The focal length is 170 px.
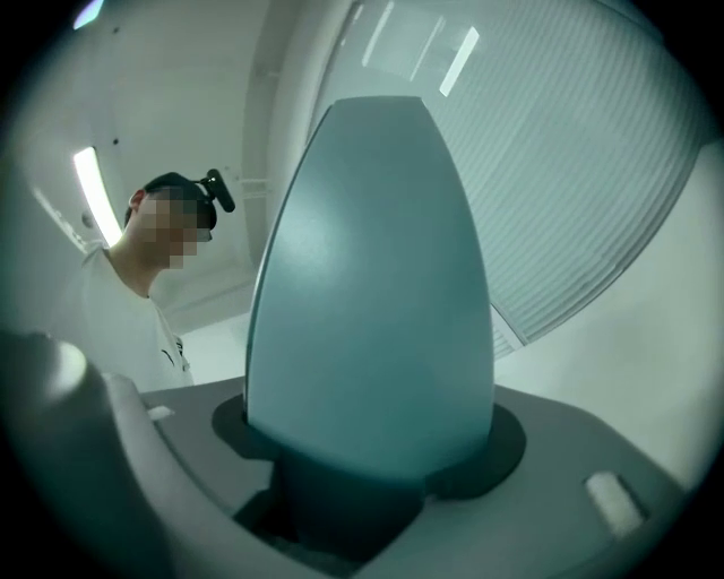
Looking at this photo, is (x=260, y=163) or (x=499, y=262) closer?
(x=499, y=262)

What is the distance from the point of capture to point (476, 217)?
0.42m

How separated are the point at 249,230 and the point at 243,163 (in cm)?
92.4

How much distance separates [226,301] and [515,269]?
3.09m

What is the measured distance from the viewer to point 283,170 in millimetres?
1343

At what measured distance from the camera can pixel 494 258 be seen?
1.353 ft

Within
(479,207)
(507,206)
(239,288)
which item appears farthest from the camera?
(239,288)

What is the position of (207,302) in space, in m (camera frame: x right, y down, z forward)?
(-2.299, 0.227, 1.992)

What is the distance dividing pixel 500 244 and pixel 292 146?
5.182ft

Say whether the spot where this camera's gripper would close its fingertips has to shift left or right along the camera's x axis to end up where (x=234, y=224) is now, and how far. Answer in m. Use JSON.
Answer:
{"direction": "left", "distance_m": 1.735}

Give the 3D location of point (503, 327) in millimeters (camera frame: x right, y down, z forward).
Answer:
(417, 120, 419)

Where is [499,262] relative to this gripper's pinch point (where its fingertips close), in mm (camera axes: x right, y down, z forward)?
(389, -121, 300)

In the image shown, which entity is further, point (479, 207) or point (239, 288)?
point (239, 288)

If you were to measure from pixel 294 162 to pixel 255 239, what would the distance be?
158.1 centimetres

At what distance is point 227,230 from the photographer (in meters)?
1.91

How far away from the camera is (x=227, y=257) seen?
86.11 inches

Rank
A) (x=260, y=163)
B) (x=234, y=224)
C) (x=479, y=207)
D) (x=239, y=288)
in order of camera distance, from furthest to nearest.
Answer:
(x=239, y=288) → (x=234, y=224) → (x=260, y=163) → (x=479, y=207)

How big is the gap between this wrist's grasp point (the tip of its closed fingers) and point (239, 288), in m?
2.99

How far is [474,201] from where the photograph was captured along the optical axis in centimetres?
40.6

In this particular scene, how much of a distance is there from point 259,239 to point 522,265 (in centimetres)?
288.7

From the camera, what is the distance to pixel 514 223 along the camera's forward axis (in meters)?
0.34

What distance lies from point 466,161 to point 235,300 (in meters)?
3.00

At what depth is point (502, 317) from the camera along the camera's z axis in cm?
42.6

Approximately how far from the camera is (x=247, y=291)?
2405 millimetres

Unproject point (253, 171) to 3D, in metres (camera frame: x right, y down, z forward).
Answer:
(-1.303, -1.374, 1.590)

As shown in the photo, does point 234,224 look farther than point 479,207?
Yes
